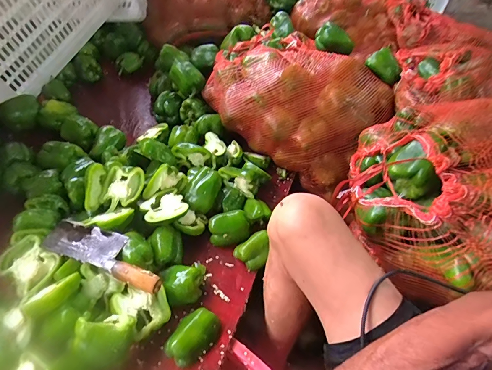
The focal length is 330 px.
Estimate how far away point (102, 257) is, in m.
0.53
